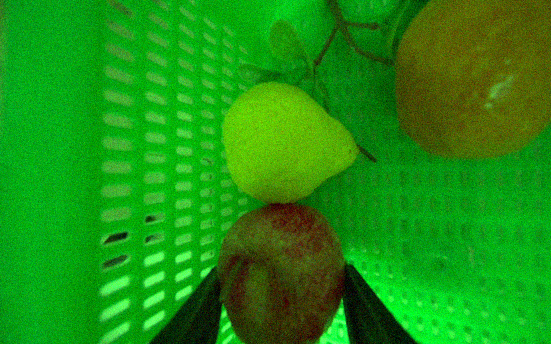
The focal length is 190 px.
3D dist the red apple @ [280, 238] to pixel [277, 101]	51 millimetres
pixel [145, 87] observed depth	71 millimetres
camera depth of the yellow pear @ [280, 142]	75 millimetres
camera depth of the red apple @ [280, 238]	73 millimetres
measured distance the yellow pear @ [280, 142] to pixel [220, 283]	61 millimetres
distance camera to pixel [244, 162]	80 millimetres
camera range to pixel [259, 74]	106 millimetres
